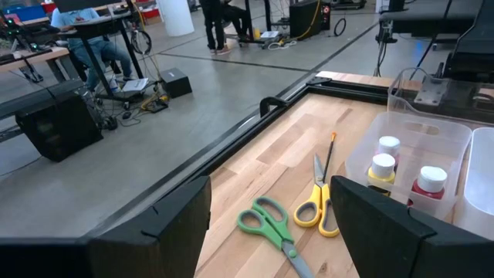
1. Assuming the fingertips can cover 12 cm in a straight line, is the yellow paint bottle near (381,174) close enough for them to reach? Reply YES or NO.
NO
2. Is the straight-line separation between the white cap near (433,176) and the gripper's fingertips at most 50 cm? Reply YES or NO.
YES
